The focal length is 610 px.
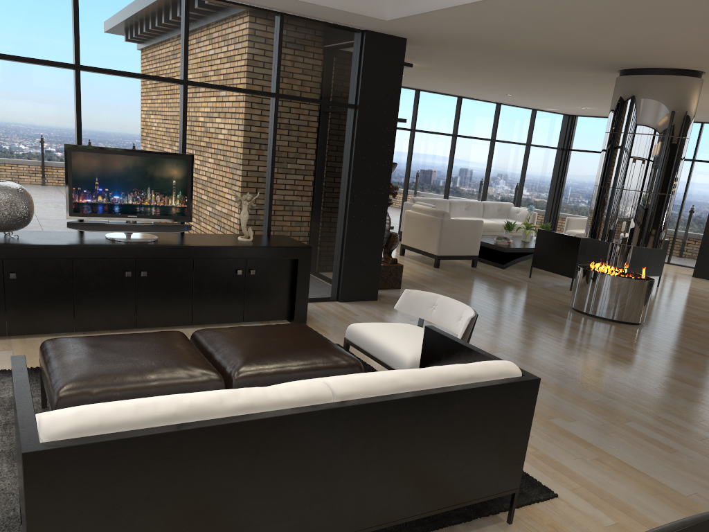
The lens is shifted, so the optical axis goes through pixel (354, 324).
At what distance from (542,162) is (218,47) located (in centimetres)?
934

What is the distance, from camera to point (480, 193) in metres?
12.5

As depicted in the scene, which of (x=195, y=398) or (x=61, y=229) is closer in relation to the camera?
(x=195, y=398)

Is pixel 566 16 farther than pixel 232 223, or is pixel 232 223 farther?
pixel 232 223

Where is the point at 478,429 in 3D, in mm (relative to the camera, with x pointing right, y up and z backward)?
(530, -445, -2605)

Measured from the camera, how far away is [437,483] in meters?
2.57

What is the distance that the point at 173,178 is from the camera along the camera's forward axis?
5052mm

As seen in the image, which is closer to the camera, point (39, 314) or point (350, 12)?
point (39, 314)

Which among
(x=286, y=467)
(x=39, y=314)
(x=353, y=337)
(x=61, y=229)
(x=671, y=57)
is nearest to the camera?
(x=286, y=467)

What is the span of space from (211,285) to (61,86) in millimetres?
1953

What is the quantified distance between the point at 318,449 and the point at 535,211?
12.3m

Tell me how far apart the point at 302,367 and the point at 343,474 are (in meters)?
1.20

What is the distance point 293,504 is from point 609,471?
7.06 feet

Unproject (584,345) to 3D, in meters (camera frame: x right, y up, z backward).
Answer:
(2.27, -0.20, -6.02)

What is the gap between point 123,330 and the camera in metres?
5.07

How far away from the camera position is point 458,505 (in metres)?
2.69

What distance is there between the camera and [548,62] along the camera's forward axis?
673 cm

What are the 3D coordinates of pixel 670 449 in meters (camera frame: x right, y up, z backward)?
(2.02, -0.80, -3.91)

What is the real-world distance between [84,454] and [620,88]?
6841 millimetres

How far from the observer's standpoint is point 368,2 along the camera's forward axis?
5273mm

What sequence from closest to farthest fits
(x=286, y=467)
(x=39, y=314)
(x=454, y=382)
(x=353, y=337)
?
(x=286, y=467) < (x=454, y=382) < (x=353, y=337) < (x=39, y=314)

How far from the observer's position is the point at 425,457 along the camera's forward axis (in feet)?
8.18

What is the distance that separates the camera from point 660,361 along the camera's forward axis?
576cm
